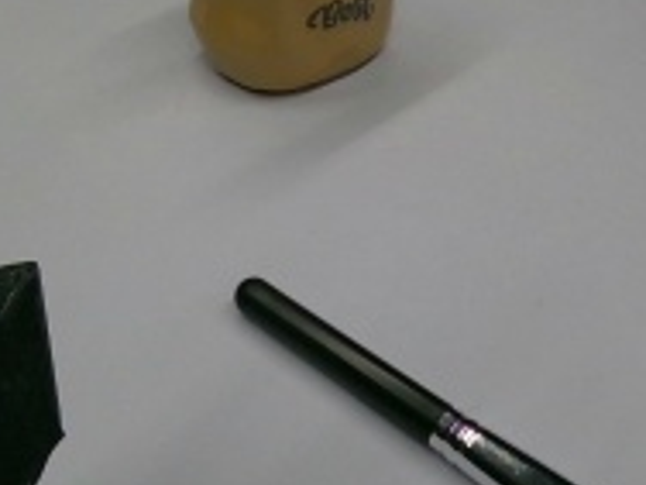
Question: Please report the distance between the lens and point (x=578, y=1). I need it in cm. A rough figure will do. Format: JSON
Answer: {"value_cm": 37}

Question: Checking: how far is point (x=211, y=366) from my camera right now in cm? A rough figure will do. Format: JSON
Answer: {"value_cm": 21}

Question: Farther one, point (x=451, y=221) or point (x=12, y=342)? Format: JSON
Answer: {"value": "point (x=451, y=221)"}

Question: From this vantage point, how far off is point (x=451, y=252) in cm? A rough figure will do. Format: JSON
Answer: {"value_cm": 24}

